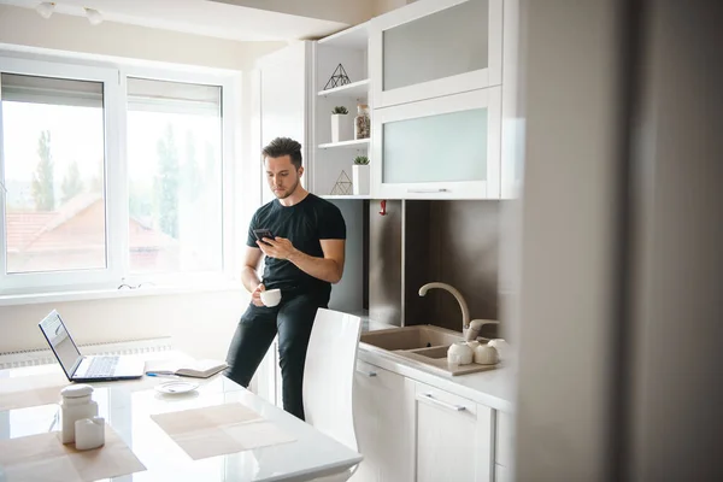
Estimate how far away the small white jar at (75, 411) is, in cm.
164.6
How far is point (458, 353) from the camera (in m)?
2.365
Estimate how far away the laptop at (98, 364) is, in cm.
237.9
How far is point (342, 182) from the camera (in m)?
3.494
